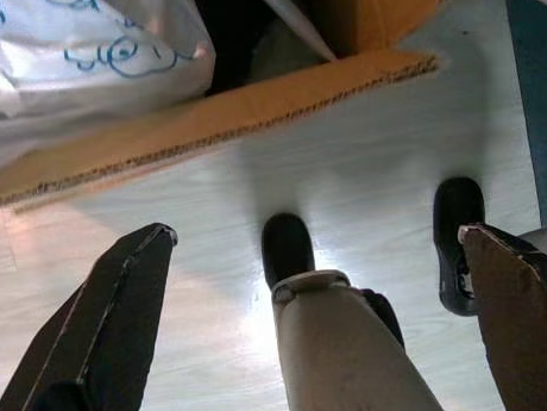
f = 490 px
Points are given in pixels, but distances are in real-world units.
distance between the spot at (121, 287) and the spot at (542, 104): 66 centimeters
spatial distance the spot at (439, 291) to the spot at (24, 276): 53 centimeters
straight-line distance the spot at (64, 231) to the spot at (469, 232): 60 centimeters
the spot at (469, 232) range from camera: 11 centimeters
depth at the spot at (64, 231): 62 centimeters
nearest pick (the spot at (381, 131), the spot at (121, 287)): the spot at (121, 287)
